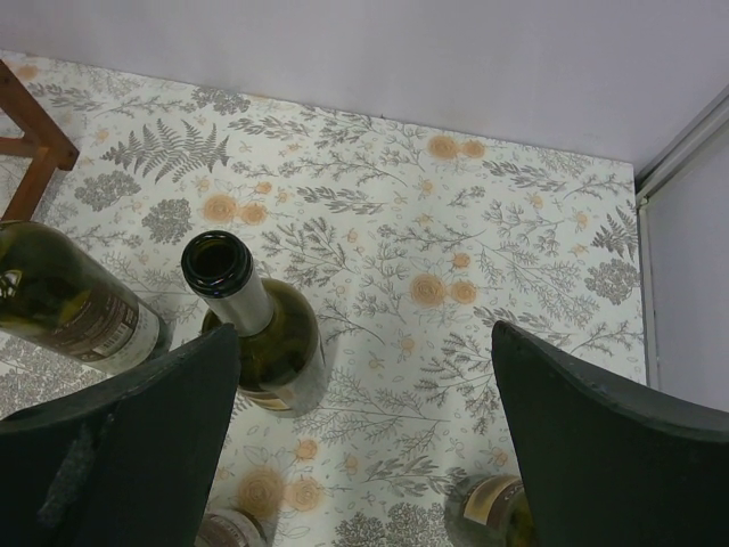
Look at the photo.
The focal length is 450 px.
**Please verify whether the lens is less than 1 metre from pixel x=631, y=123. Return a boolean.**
True

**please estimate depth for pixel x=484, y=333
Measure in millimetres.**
Around 484 millimetres

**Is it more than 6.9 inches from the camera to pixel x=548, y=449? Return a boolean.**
False

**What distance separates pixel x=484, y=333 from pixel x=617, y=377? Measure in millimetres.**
Around 397 millimetres

